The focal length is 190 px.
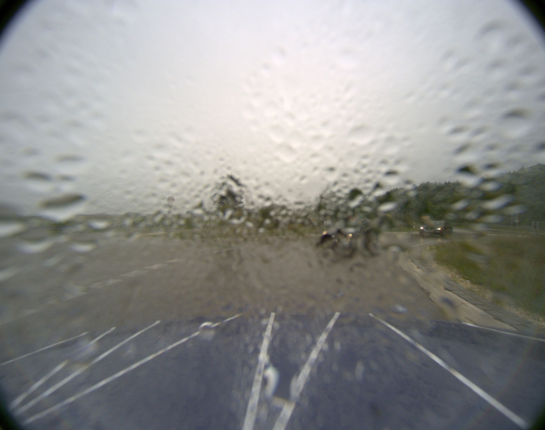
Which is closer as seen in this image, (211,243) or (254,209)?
(211,243)

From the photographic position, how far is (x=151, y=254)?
856cm

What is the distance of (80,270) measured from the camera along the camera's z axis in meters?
6.18

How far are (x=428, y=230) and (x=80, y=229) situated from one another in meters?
33.6

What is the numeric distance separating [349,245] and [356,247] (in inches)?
13.6

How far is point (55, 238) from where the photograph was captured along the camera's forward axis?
14963mm

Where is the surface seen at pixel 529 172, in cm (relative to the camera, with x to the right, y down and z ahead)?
(4621, -801, 3448)

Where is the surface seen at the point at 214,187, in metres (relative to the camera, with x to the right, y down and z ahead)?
(-6.25, -3.13, 20.32)

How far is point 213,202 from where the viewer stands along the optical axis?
62.8 ft

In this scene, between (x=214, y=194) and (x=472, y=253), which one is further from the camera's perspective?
(x=214, y=194)

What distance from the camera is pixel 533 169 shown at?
34.2m

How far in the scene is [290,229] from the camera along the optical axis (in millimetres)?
19564

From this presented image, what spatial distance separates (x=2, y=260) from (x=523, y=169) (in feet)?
213

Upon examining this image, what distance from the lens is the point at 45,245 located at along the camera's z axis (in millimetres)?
11619

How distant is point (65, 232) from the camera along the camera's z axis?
18297 mm

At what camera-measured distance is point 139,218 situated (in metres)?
27.5

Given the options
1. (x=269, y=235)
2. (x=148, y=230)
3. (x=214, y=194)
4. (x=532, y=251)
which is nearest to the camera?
(x=532, y=251)

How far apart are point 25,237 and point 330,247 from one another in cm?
2346

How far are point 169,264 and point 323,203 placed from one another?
69.3 feet

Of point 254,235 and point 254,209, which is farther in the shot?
point 254,209

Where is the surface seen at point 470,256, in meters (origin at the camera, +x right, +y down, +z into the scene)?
(5.56, 1.10, 5.40)

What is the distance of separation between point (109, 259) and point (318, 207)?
72.1ft

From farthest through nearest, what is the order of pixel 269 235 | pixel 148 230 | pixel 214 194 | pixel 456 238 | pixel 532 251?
pixel 148 230 > pixel 214 194 > pixel 269 235 > pixel 456 238 > pixel 532 251
